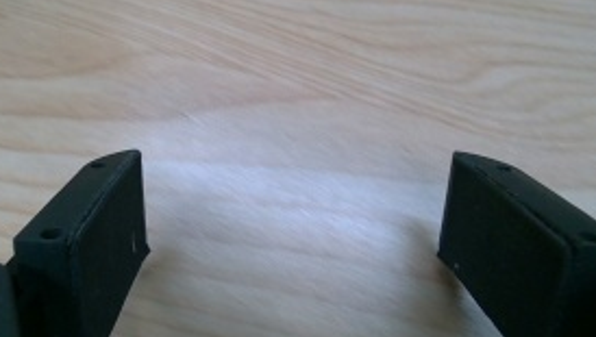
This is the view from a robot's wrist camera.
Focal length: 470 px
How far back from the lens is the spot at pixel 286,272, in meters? 0.108 m
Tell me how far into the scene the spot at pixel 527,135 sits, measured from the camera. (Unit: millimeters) 128 mm
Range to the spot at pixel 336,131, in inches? 5.0 in
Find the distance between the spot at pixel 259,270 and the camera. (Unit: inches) 4.3 in
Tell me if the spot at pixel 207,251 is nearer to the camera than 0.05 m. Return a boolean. false
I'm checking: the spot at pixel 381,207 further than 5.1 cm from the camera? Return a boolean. true
